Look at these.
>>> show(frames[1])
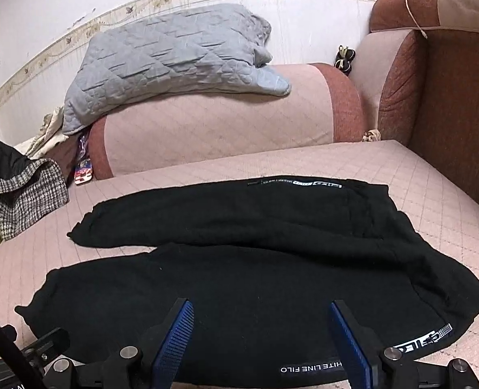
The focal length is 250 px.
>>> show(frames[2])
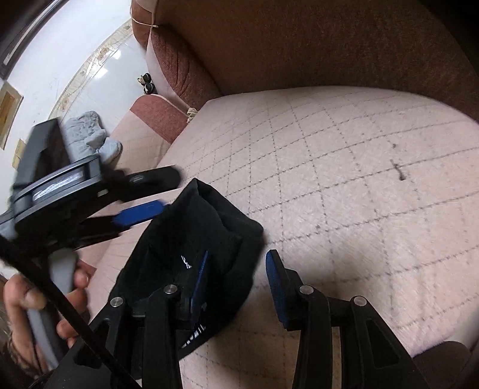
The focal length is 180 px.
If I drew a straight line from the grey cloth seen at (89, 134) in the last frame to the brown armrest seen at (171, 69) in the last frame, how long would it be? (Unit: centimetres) 39.8 centimeters
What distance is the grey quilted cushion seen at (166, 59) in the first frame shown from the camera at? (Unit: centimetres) 56.2 centimeters
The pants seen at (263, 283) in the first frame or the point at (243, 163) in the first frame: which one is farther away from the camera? the point at (243, 163) in the first frame
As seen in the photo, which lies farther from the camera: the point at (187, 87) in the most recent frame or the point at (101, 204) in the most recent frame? the point at (187, 87) in the most recent frame
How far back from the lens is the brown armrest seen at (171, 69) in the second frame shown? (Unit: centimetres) 44.3 centimeters
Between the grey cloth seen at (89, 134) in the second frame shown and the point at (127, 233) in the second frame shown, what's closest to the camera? the point at (127, 233) in the second frame shown
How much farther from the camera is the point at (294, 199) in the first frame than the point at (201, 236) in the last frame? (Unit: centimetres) 20.5 centimeters
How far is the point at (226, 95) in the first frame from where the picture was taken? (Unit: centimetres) 61.3 centimeters
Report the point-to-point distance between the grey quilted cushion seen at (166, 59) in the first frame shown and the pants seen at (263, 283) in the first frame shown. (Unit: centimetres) 59.0 centimeters
